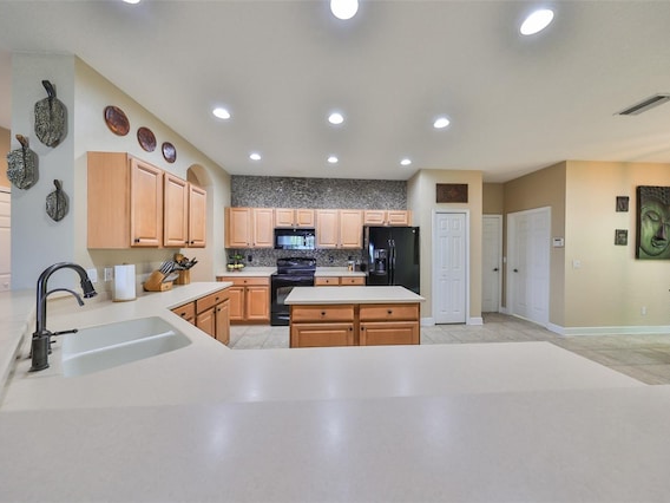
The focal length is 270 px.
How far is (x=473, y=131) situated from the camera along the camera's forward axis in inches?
121

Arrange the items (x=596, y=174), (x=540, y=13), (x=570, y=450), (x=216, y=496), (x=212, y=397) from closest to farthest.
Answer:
(x=216, y=496) < (x=570, y=450) < (x=212, y=397) < (x=540, y=13) < (x=596, y=174)

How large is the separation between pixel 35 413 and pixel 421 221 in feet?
15.1

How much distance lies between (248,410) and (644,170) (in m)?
6.41

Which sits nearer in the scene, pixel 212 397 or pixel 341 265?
pixel 212 397

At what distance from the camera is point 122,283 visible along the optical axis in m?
2.33

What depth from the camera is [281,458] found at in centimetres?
50

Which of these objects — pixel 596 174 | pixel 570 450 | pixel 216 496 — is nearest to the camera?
pixel 216 496

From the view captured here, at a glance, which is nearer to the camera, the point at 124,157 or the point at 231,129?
the point at 124,157

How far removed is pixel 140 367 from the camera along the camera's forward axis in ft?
3.38

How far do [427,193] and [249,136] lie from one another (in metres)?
2.96

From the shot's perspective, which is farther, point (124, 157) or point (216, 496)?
point (124, 157)

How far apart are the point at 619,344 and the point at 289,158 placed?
5533 millimetres

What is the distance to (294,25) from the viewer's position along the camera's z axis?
1.69 meters

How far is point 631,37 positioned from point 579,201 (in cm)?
311

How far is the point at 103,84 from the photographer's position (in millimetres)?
2332

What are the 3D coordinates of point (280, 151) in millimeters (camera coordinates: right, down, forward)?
(-771, -1435, 3905)

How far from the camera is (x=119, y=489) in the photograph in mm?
447

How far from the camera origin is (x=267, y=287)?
4.64m

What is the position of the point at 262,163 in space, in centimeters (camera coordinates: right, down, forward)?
(-117, -145, 449)

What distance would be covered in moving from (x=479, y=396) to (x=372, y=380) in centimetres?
34

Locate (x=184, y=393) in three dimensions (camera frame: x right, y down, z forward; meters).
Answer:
(-0.46, 0.44, 0.86)

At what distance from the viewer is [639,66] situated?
1.90 meters
